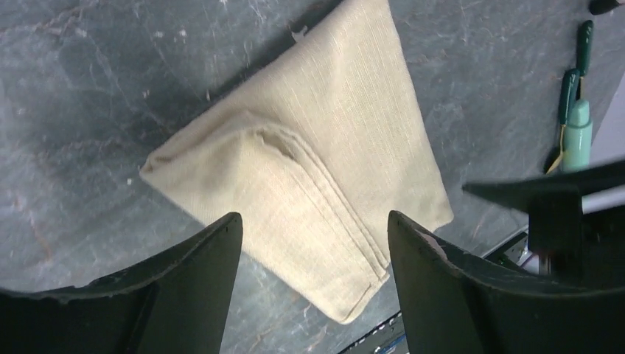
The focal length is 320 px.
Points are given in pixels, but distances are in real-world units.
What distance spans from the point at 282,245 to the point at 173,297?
0.161 meters

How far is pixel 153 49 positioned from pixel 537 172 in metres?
0.540

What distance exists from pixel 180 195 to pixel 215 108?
50 millimetres

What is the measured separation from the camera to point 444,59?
0.263 meters

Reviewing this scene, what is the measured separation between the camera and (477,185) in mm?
296

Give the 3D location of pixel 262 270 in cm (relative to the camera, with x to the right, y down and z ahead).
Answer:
(-4.3, 7.2, 25.0)

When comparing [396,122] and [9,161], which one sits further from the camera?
[396,122]

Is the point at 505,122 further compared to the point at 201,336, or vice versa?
the point at 505,122

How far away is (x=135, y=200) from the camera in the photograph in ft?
0.571

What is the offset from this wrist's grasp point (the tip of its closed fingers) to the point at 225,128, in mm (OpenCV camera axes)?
(-47, -45, 20)

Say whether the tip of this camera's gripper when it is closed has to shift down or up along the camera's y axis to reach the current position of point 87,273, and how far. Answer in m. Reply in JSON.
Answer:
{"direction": "down", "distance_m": 0.034}

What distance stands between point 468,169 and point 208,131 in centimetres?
30.1

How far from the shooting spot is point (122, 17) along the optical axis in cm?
13.8

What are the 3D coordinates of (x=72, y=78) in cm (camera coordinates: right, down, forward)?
(-10.7, -4.3, 13.7)

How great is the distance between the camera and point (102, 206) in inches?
6.51

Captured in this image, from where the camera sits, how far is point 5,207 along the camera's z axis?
14.3cm

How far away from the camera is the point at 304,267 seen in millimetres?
263

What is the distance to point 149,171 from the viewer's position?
0.528ft

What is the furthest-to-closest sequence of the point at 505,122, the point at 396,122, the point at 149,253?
the point at 505,122 > the point at 396,122 > the point at 149,253

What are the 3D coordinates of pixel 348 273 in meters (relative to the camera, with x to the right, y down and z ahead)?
(0.030, 0.090, 0.301)

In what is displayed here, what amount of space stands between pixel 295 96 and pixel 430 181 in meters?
0.172

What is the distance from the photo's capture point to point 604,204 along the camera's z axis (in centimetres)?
25.6

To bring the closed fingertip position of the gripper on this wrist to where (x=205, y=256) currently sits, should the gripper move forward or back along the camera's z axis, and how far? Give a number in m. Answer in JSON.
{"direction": "back", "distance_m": 0.048}

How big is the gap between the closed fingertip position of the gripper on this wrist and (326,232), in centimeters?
11.8

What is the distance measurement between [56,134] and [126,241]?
68 mm

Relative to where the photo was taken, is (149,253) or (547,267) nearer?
(149,253)

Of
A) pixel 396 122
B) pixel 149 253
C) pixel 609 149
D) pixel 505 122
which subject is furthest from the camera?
pixel 609 149
